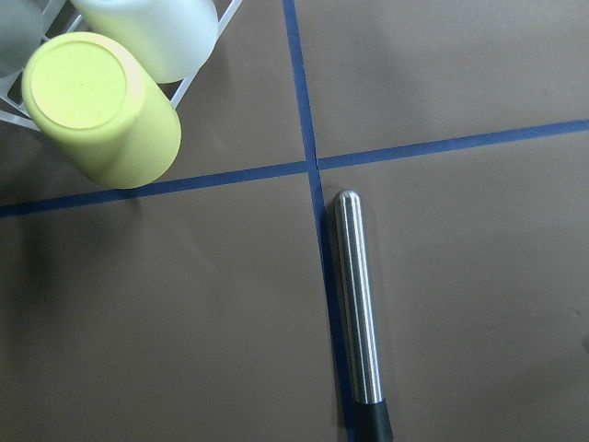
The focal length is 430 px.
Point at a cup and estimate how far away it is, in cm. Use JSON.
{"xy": [88, 94], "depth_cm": 20.6}
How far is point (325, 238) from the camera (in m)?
0.362
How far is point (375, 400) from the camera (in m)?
0.349
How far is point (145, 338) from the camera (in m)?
0.363
